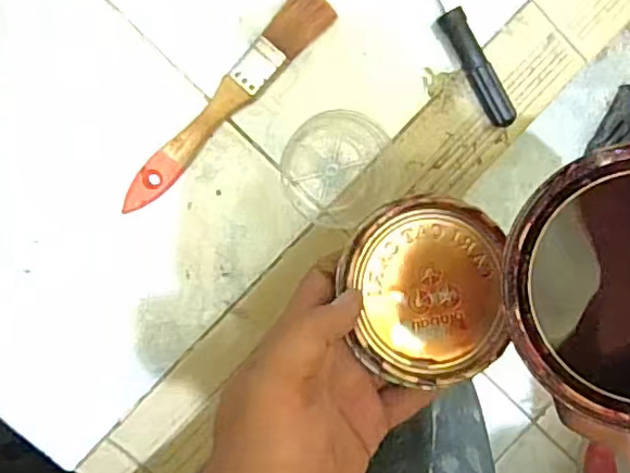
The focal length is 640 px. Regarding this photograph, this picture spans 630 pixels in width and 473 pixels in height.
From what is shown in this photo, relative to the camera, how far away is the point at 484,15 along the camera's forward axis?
0.417 m

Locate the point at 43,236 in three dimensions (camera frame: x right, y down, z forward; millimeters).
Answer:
(-165, 0, 419)

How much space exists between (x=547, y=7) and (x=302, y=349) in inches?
11.51

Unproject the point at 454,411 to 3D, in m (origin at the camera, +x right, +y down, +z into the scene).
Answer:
(0.122, 0.151, 0.545)

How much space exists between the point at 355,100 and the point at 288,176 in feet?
0.218

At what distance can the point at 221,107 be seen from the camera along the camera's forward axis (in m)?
0.407

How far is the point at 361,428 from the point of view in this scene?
342 mm

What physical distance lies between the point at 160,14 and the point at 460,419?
39.2 cm

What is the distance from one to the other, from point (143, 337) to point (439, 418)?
254 mm

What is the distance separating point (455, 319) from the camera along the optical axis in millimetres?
345

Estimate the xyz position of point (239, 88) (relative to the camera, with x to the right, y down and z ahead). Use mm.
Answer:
(-45, -91, 404)

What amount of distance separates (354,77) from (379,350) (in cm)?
18.5

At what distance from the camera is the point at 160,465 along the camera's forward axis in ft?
1.447

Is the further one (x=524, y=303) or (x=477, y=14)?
(x=477, y=14)

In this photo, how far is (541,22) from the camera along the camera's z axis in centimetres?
42.2

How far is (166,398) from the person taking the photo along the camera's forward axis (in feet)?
1.425

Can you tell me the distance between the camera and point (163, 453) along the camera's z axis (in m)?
0.440

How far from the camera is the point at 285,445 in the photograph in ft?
0.915

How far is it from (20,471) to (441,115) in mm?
397
